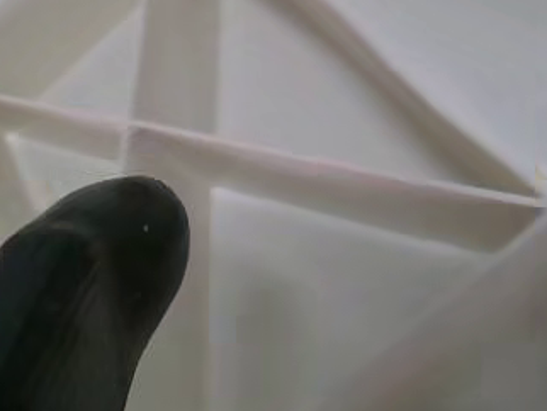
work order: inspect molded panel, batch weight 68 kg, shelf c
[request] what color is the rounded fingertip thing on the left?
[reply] it's black.
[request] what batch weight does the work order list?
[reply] 68 kg
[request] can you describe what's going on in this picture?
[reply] it's a close-up of a pale surface with thin raised ridges that meet and split it into angled sections. a dark, rounded gripper finger reaches in from the lower left. the image is a bit blurry and softly lit.
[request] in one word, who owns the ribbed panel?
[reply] can't tell, since a photo doesn't show who owns it.
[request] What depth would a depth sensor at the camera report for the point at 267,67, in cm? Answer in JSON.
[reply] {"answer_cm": 16.7}
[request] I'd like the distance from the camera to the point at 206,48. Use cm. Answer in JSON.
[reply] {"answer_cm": 17.6}
